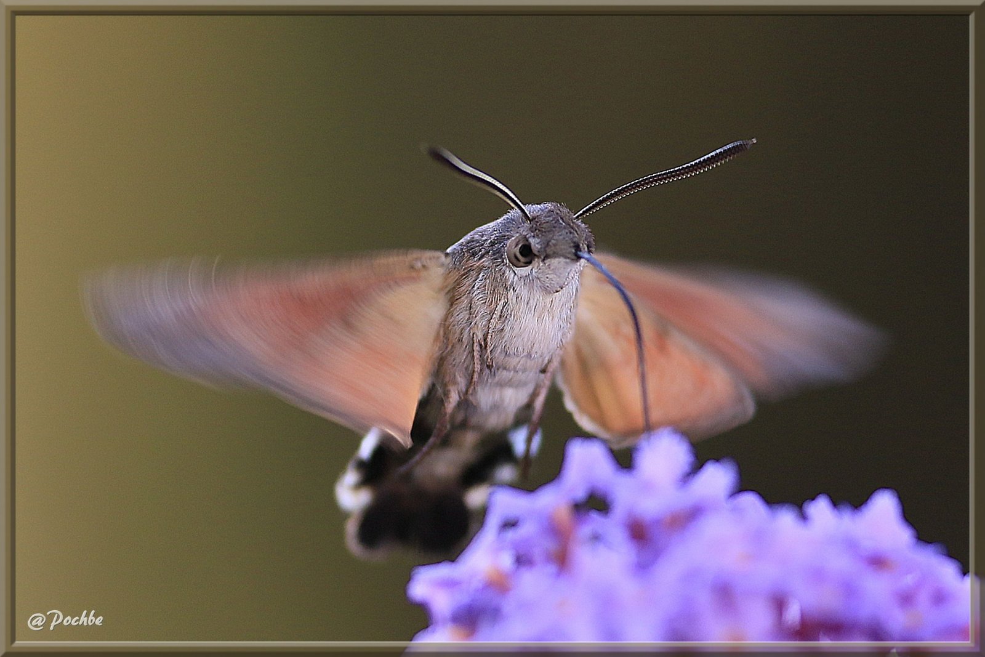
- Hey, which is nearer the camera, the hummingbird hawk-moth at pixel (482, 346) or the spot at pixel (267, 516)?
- The hummingbird hawk-moth at pixel (482, 346).
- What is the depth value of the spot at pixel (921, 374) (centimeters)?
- 11 centimeters.
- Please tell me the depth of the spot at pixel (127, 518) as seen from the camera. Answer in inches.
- 4 inches.
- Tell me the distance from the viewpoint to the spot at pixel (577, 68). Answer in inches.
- 4 inches.
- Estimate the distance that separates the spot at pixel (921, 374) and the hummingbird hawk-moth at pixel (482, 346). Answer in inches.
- 2 inches.
